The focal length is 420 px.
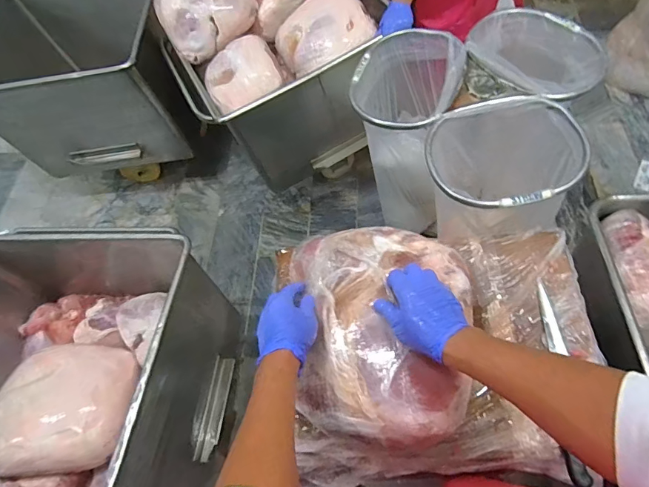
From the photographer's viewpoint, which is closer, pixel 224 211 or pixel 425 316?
pixel 425 316

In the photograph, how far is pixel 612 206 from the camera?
34.85 inches

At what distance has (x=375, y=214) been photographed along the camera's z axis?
1.698 meters

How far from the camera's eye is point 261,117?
5.493 ft

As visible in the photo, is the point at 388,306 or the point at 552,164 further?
the point at 552,164

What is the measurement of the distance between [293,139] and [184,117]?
1.499 feet

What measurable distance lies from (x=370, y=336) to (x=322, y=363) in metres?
0.076

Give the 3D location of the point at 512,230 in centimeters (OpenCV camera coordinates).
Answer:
(45.1, -3.3, 96.3)

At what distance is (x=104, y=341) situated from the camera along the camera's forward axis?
1.352 m

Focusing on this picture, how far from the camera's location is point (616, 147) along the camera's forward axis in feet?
5.373

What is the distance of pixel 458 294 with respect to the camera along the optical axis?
650mm

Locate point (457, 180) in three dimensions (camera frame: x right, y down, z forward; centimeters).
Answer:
(38.6, -18.3, 116.9)

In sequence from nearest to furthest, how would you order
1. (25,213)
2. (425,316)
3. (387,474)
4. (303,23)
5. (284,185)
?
(425,316) < (387,474) < (303,23) < (284,185) < (25,213)

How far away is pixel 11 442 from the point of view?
1.045 meters

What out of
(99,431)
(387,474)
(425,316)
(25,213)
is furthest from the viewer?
(25,213)

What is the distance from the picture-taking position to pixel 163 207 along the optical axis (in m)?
1.888

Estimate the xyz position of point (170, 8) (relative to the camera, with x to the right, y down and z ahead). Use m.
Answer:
(-0.452, -0.705, 1.276)

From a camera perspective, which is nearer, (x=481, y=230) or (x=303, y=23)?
(x=481, y=230)

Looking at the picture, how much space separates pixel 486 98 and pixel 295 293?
0.671 m

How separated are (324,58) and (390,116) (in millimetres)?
271

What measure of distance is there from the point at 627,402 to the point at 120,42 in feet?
7.294

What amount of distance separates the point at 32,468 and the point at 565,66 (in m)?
1.624

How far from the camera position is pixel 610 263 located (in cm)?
83.0
